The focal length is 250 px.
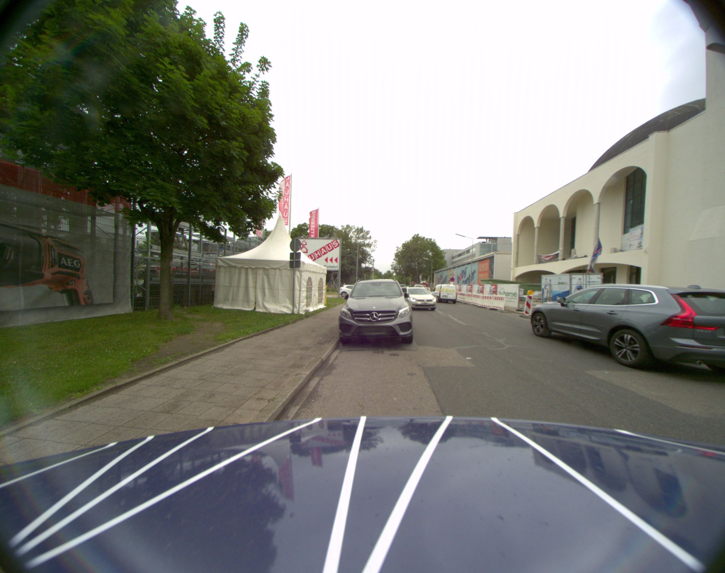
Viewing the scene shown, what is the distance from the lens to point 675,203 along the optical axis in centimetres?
1554

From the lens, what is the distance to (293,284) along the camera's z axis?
10.8m

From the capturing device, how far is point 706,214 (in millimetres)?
13661

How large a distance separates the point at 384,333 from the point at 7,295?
28.6ft

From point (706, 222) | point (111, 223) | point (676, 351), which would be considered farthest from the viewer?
point (706, 222)

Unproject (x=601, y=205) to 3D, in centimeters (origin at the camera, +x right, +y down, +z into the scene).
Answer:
(2093, -740, 2243)

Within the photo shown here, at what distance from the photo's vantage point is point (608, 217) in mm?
21791

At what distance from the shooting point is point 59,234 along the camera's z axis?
6756mm

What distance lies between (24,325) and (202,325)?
3.68 meters

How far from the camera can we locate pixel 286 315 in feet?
35.9

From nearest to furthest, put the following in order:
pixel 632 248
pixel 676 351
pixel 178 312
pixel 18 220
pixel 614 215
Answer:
pixel 676 351
pixel 18 220
pixel 178 312
pixel 632 248
pixel 614 215

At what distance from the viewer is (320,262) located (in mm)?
23053

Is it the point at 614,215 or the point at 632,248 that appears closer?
the point at 632,248

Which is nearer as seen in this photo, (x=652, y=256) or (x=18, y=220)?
(x=18, y=220)

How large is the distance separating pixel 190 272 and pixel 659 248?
2704cm

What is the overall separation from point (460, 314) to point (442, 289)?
882cm

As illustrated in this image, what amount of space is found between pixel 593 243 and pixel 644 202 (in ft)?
24.5

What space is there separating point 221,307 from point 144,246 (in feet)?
11.7

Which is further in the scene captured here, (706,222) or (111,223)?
(706,222)

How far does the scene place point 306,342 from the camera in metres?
7.07

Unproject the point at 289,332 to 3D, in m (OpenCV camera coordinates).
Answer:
(-2.42, 1.41, 8.30)

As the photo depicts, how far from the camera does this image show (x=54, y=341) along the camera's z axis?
537 centimetres

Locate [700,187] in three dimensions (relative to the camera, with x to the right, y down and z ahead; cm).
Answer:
(1892, -571, 1429)
